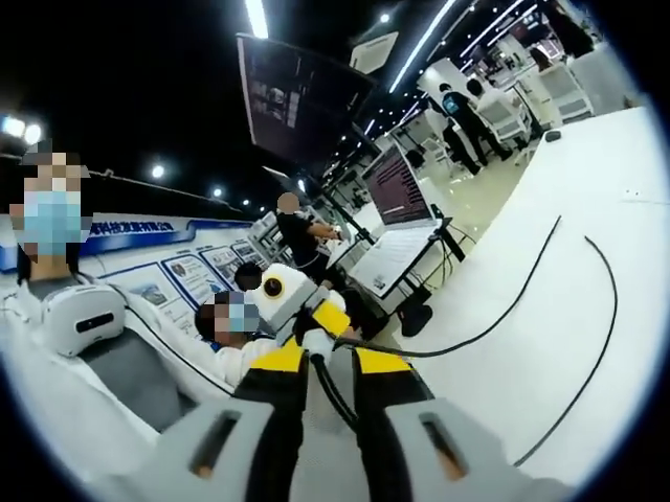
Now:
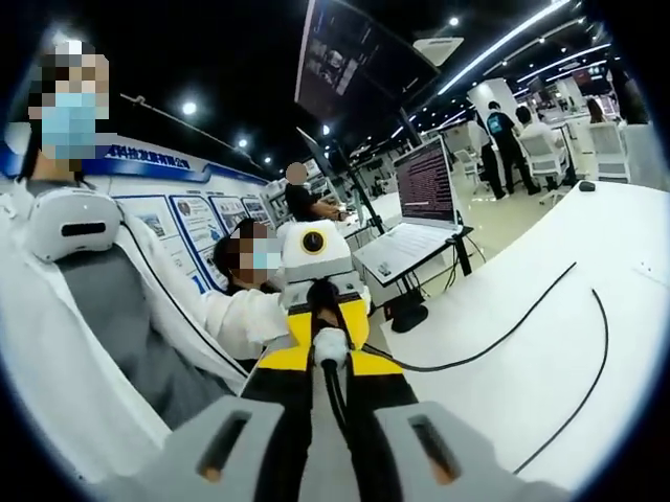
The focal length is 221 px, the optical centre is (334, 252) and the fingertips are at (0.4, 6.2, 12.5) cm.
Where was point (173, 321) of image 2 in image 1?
[198, 385]
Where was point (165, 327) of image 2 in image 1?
[193, 392]
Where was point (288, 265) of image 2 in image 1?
[265, 315]
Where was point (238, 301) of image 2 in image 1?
[248, 352]
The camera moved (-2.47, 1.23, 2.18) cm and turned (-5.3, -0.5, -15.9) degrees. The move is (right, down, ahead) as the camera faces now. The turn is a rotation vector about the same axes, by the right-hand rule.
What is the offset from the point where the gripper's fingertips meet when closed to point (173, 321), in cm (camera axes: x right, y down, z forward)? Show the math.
In image 1: (198, 385)
Lens distortion: too large to triangulate
Estimated depth ~ 23.5 cm
Right of the camera ~ -22.4 cm
Down from the camera ~ 9.6 cm
From the fingertips = (right, down, depth) - fingertips = (-22.4, 9.6, 23.5) - (0.4, 6.2, 12.5) = (-22.8, 3.4, 11.0) cm
Between the fingers? no
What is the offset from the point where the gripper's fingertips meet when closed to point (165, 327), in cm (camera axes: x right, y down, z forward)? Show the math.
In image 1: (193, 392)
Lens distortion: too large to triangulate
Estimated depth ~ 22.7 cm
Right of the camera ~ -23.5 cm
Down from the camera ~ 10.5 cm
From the fingertips = (right, down, depth) - fingertips = (-23.5, 10.5, 22.7) - (0.4, 6.2, 12.5) = (-23.9, 4.3, 10.2) cm
Between the fingers? no
